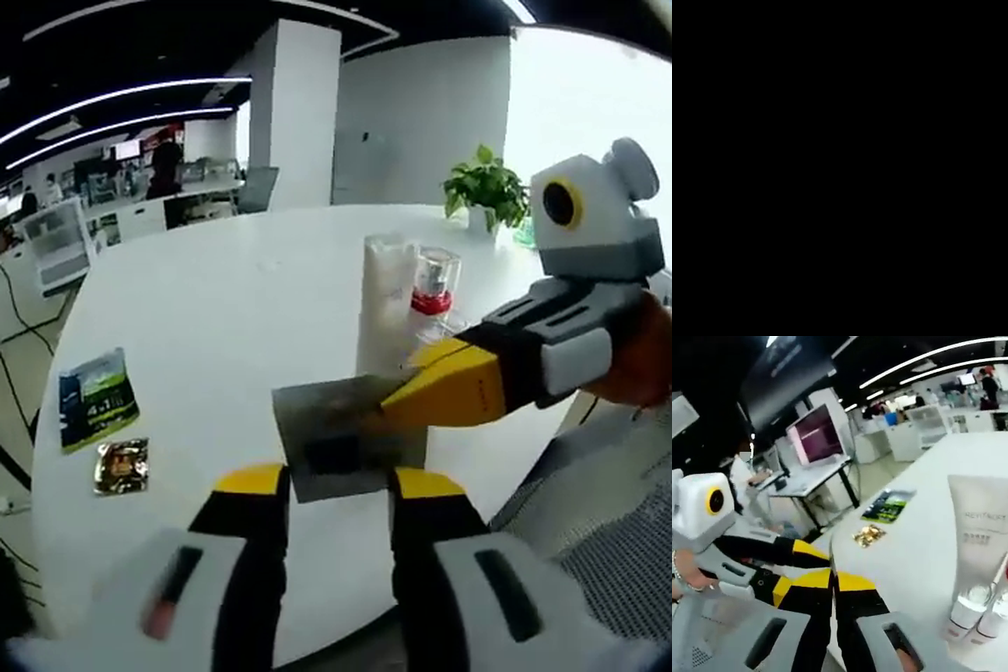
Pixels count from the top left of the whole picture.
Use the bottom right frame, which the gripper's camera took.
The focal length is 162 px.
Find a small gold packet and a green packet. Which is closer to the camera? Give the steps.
Small gold packet: pixel (869, 533), depth ≈ 38.0 cm
Green packet: pixel (889, 506), depth ≈ 44.3 cm
Comparison: 38.0 < 44.3
Answer: small gold packet
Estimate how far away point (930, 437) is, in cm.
164.4
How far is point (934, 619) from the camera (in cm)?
13.8
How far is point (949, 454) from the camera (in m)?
0.565
